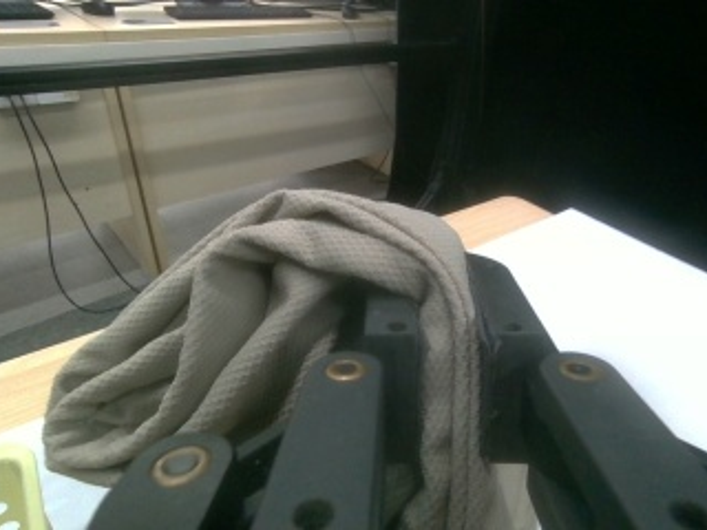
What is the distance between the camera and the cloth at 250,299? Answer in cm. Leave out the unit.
10.2
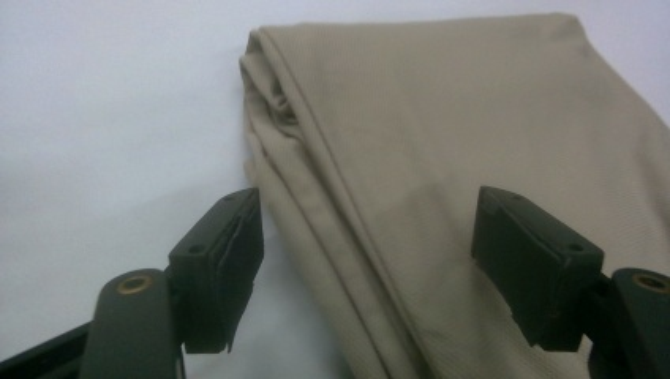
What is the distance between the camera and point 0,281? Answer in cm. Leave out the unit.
10.6
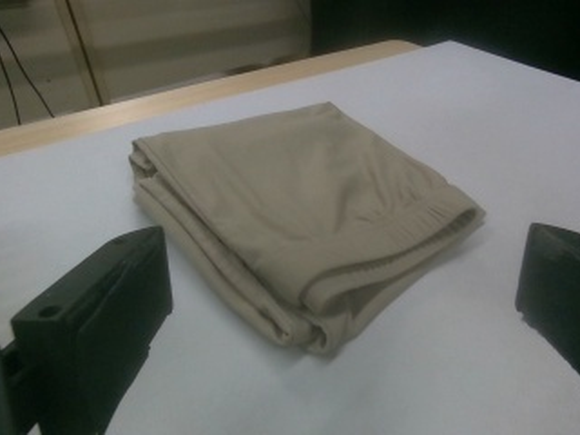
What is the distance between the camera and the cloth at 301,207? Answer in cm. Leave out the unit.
24.1
